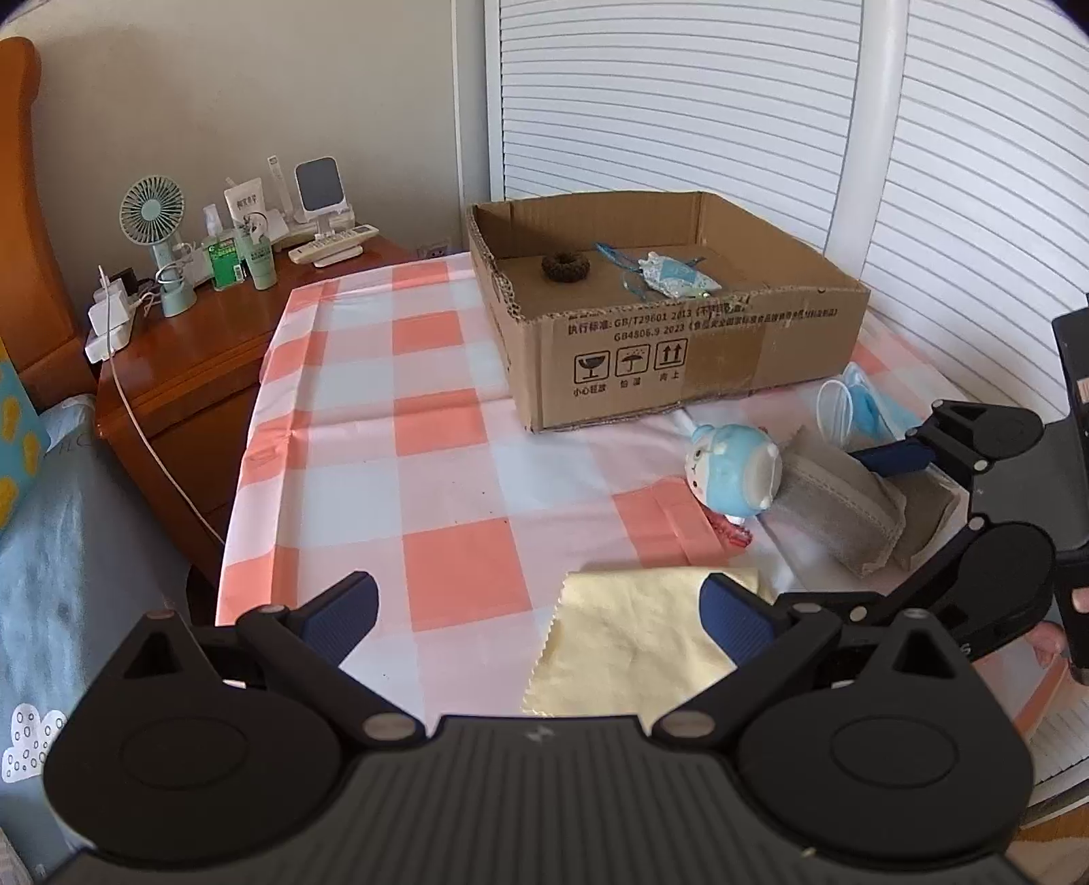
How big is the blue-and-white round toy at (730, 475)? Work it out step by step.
Actual span ≈ 4.5 cm
Edge pixels: (720, 514), (745, 425)
Apparent span = sqrt((745 - 720)^2 + (514 - 425)^2) = 92 px
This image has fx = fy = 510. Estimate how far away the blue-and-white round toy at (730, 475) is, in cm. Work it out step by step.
Depth = focal length * actual span / apparent span = 510 * 4.5 / 92 = 24.9 cm
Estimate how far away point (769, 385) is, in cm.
31.9
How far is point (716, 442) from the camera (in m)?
0.236
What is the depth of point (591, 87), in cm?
65.6
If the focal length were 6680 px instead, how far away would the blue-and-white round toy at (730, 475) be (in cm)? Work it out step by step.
Depth = focal length * actual span / apparent span = 6680 * 4.5 / 92 = 326.7 cm
